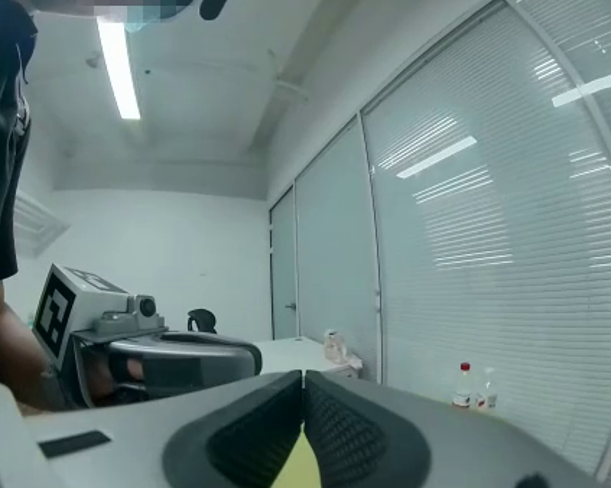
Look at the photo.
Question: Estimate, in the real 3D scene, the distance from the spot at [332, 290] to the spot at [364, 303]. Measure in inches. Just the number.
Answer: 14.0

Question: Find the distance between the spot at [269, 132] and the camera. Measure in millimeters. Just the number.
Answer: 3087

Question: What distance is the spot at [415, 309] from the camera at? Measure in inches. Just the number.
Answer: 38.3

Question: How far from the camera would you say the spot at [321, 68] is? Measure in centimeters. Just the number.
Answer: 190.2

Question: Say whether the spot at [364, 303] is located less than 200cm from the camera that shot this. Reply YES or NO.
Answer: YES

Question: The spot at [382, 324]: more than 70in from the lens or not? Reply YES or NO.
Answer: NO

